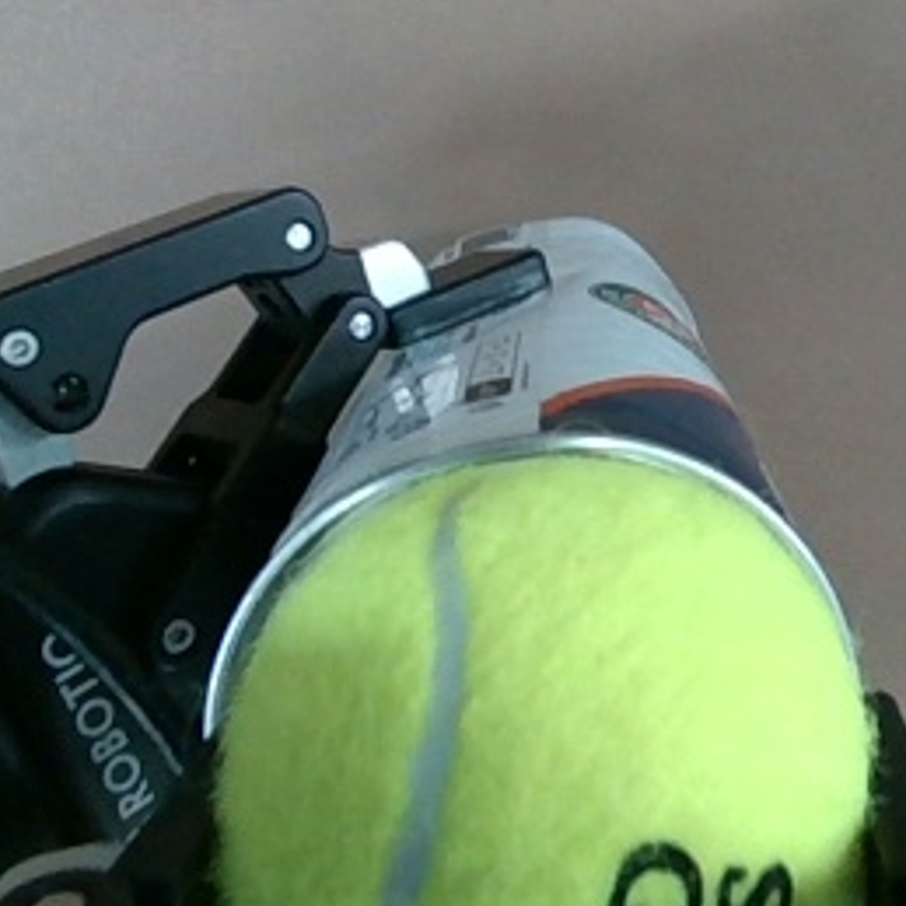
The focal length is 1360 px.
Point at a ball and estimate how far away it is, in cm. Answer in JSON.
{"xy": [547, 732], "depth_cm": 11.2}
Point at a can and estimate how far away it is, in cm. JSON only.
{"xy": [592, 365], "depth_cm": 18.8}
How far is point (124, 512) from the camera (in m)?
0.21
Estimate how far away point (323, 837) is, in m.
0.11
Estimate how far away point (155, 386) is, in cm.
42.9
